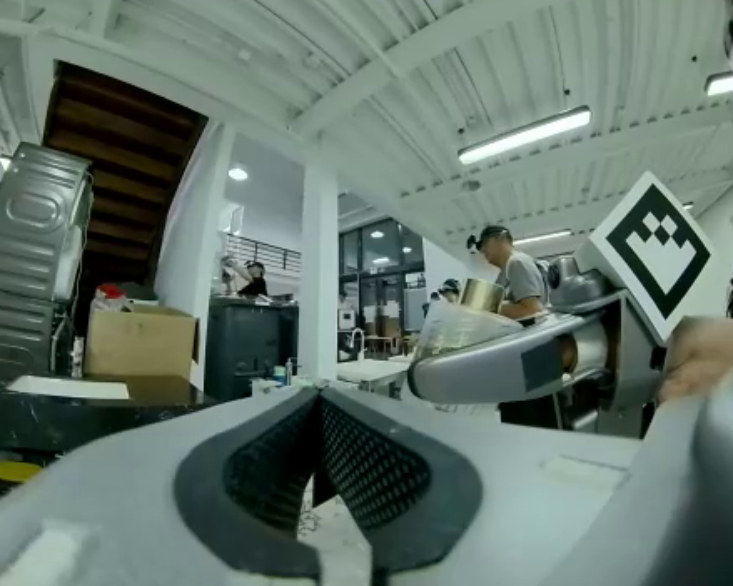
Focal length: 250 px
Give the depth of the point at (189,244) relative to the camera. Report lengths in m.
1.518 metres

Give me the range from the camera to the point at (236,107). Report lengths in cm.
132.3 centimetres

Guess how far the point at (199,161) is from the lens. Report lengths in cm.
176.4 centimetres

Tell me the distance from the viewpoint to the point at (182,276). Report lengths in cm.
151.1 centimetres

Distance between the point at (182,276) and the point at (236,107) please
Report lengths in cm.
129.3 centimetres

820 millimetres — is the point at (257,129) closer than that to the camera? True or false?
false

